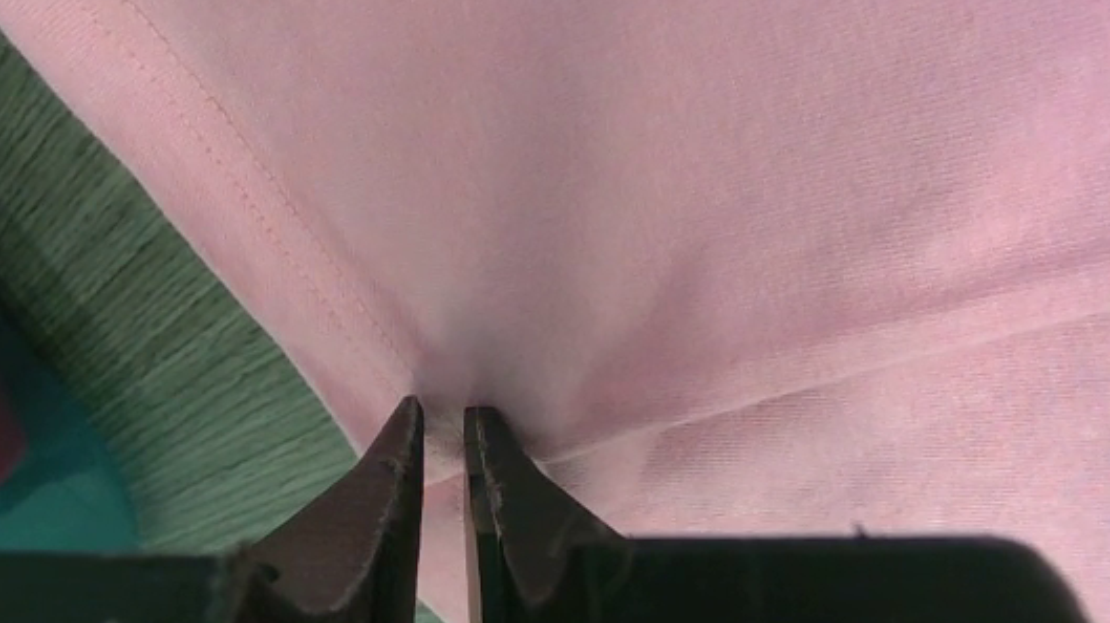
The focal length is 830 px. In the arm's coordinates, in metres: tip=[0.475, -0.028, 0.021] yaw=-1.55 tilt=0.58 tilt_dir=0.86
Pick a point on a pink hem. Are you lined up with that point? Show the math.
Pink hem: pixel (441, 416)
Spot straight below the gripper: (465, 401)
Error right in the picture ≈ -0.005 m
Error up in the picture ≈ -0.005 m
Picture right, in the arm's axes = (cos(yaw), sin(yaw)) = (cos(-1.55), sin(-1.55)) = (0.021, -1.000)
Picture up, in the arm's axes = (-sin(yaw), cos(yaw)) = (1.000, 0.021)
Move = error right * picture right + error up * picture up = -0.005 * (0.021, -1.000) + (-0.005) * (1.000, 0.021) = (-0.005, 0.005) m
Target = tip + move = (0.475, -0.028) + (-0.005, 0.005) = (0.470, -0.023) m
Distance to move = sqrt((-0.005)^2 + 0.005^2) = 0.007 m
Lined up (within 0.02 m)? 0.007 < 0.02, so yes
